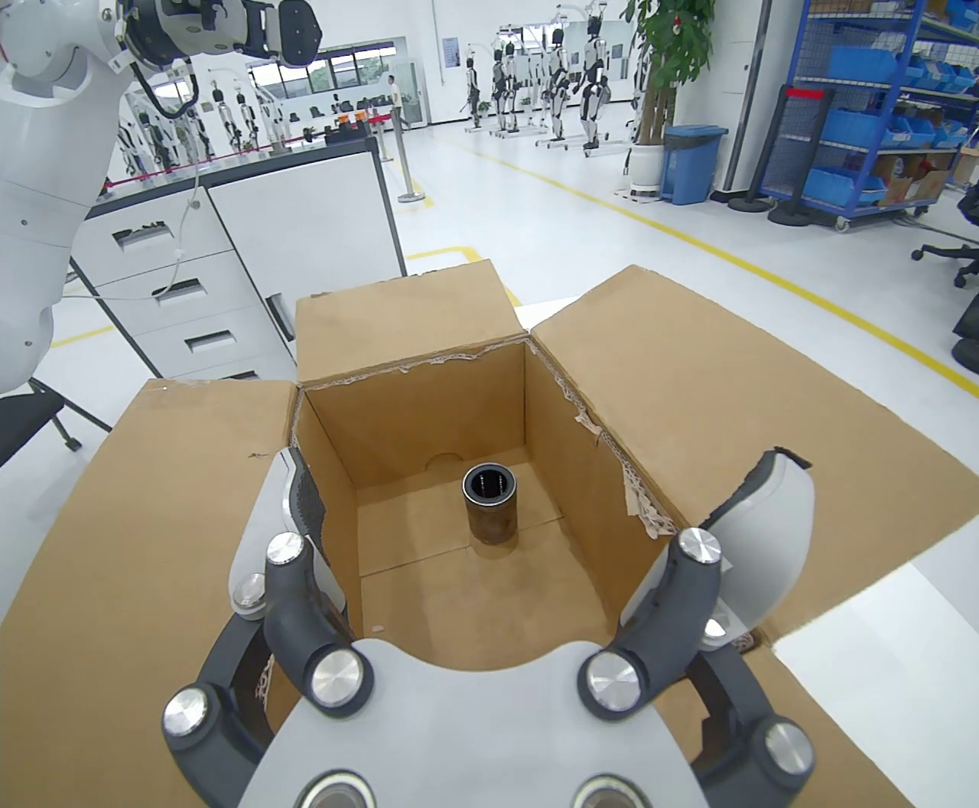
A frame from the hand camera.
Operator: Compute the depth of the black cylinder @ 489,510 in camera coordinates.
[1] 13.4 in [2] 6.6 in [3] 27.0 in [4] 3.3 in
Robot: [1]
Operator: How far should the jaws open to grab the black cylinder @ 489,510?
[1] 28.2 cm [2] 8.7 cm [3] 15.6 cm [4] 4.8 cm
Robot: [4]
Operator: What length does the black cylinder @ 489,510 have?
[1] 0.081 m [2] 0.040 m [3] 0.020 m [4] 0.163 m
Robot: [1]
